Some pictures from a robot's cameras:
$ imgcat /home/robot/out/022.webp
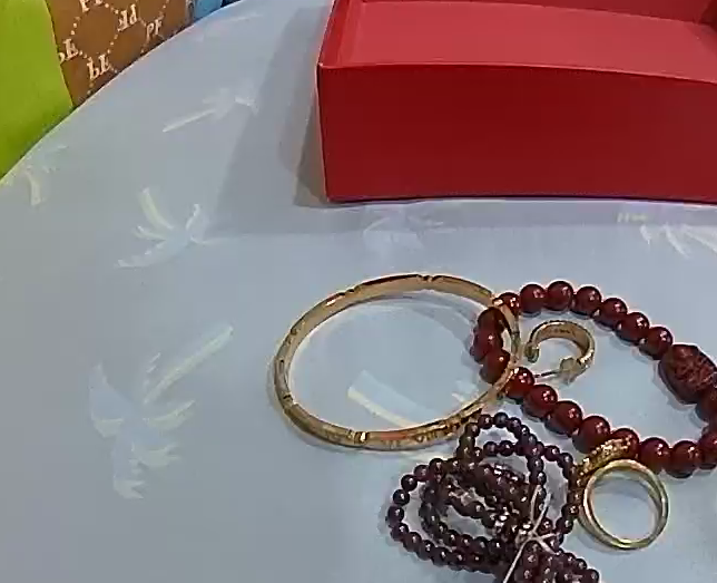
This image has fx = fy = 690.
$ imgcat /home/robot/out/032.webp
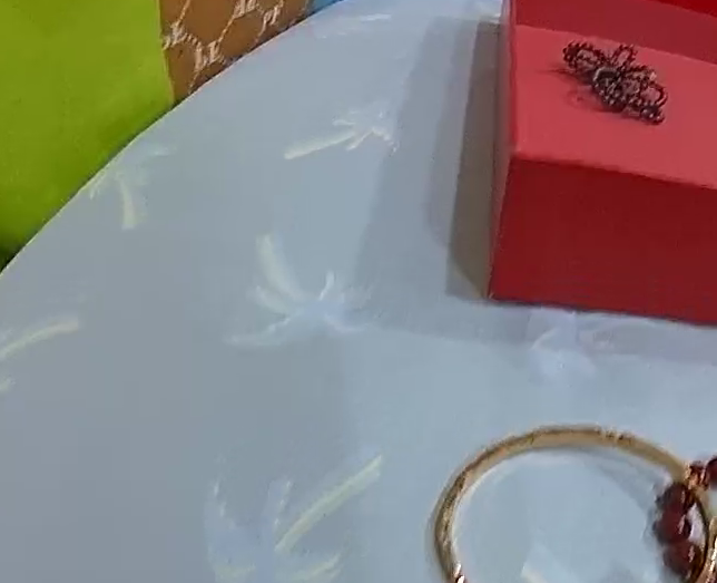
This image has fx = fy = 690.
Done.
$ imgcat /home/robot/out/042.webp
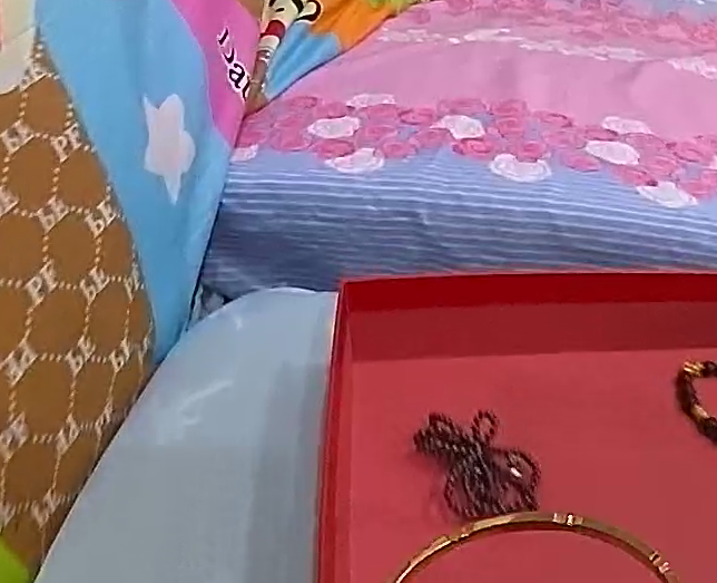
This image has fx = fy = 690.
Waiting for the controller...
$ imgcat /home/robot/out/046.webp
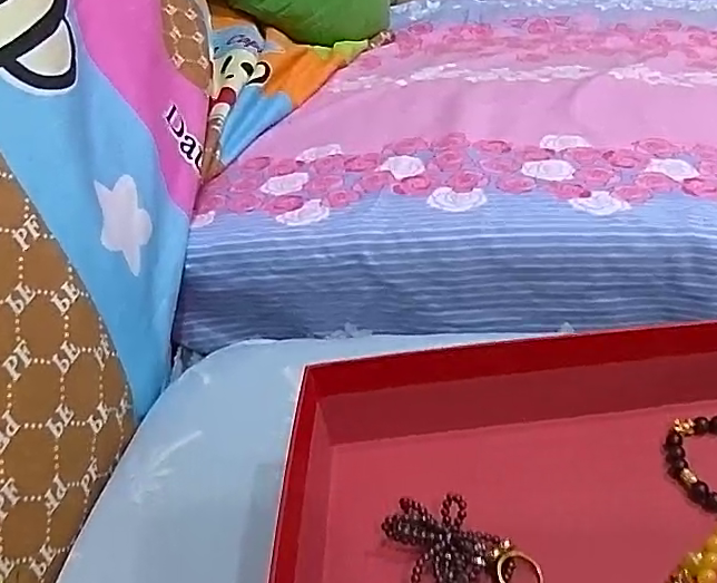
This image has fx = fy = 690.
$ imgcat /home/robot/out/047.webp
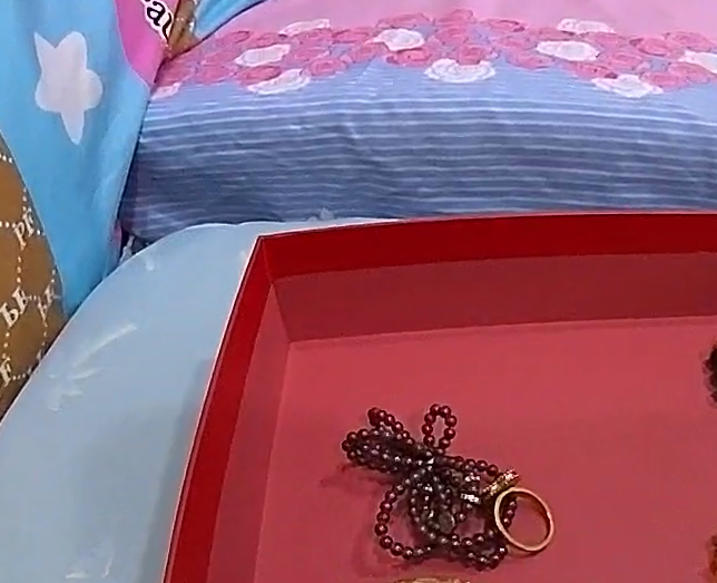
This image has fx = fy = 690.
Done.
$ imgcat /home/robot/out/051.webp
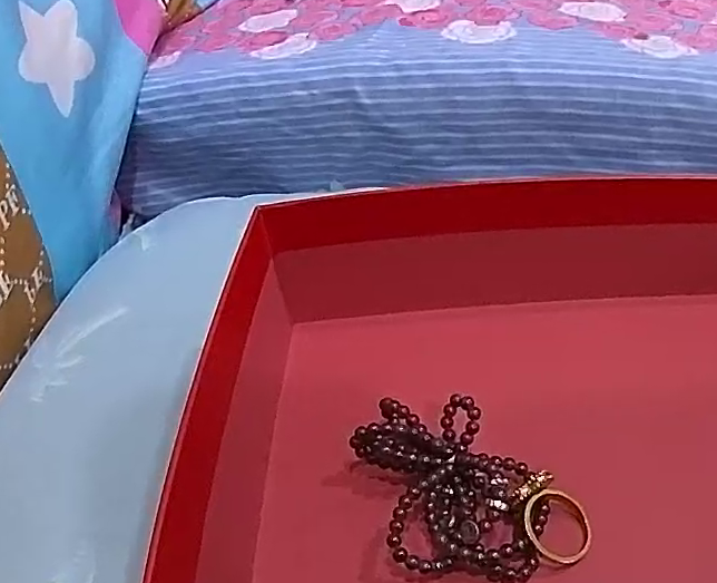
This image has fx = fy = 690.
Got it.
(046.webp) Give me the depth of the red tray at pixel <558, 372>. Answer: ~29.6 cm
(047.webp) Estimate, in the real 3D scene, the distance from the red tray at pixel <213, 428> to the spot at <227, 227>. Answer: ~18.8 cm
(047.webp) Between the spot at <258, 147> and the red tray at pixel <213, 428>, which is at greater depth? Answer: the spot at <258, 147>
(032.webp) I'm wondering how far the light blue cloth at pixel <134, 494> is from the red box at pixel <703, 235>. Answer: ~15.5 cm
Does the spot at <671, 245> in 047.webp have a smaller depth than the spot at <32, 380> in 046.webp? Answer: yes
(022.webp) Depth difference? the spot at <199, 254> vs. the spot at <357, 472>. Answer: ~6.5 cm
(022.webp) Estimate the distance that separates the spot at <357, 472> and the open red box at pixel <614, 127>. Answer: ~13.5 cm
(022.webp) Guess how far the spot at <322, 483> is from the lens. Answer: ~14.9 cm
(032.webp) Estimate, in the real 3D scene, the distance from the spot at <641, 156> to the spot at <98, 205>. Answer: ~20.7 cm
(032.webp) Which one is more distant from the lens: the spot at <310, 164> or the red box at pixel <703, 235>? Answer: the spot at <310, 164>
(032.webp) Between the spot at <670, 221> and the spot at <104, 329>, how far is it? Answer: ~15.6 cm
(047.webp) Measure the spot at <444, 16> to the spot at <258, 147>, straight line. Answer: ~17.1 cm
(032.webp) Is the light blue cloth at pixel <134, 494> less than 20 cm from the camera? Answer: yes
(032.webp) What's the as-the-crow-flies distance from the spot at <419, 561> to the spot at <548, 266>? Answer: ~8.7 cm
